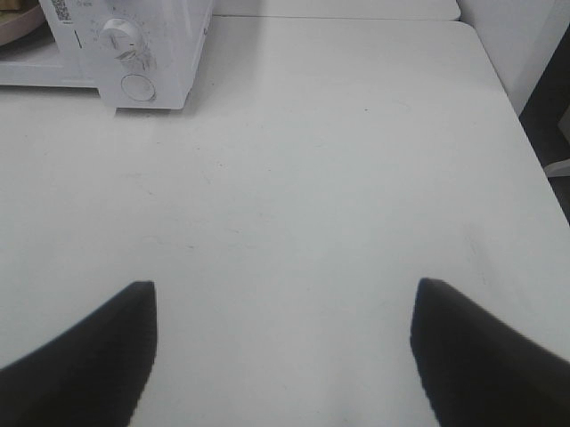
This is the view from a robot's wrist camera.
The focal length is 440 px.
Prompt: Measured from the camera, what are the coordinates of the round button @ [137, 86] along x right, y down, z forward? Please use cm.
Response: (-16.4, -12.2, 49.8)

